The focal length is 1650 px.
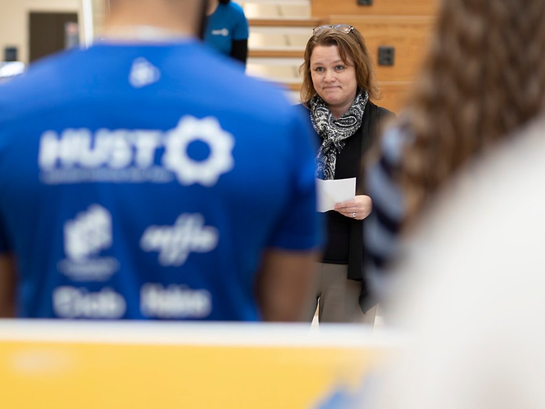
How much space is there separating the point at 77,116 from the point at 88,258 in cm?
19

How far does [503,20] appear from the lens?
1889 mm

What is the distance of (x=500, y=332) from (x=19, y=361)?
42.4 inches

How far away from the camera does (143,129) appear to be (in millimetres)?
2217

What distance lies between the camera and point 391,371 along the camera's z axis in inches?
36.7

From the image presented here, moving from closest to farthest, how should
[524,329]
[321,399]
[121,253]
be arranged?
1. [524,329]
2. [321,399]
3. [121,253]

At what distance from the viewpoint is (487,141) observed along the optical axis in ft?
6.14

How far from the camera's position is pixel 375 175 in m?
2.08

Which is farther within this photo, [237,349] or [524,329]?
[237,349]

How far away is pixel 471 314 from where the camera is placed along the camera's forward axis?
90 centimetres

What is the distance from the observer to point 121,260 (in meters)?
2.23

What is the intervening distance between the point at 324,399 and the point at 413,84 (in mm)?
562

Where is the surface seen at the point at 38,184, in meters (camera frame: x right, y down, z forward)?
(-0.32, -0.03, 2.23)

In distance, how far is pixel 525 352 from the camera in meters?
0.87

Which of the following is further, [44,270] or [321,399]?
[44,270]

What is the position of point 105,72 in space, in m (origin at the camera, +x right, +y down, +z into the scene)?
(-0.23, -0.18, 2.30)

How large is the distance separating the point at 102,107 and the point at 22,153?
125mm

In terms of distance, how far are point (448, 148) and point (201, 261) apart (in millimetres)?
536

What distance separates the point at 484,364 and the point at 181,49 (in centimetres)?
154

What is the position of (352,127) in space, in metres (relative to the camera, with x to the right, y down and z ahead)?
(0.31, -0.30, 6.42)

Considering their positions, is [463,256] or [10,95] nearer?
[463,256]

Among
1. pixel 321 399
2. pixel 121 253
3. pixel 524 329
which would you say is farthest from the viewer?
pixel 121 253

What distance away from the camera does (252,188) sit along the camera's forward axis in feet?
7.40
